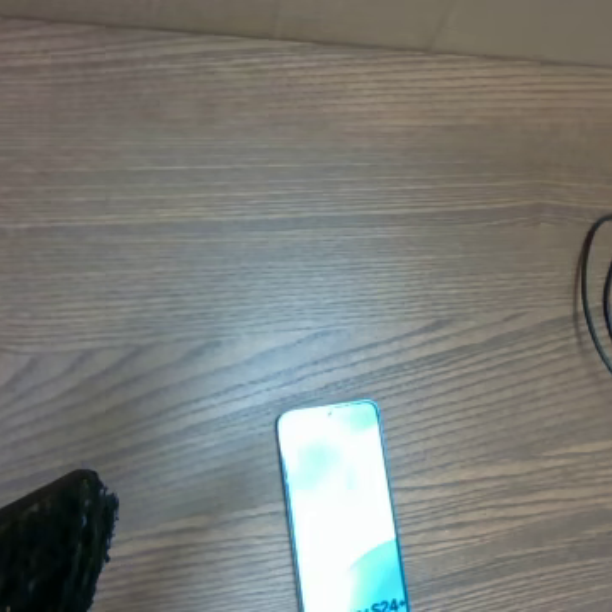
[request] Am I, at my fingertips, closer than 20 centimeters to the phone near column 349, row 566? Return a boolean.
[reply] false
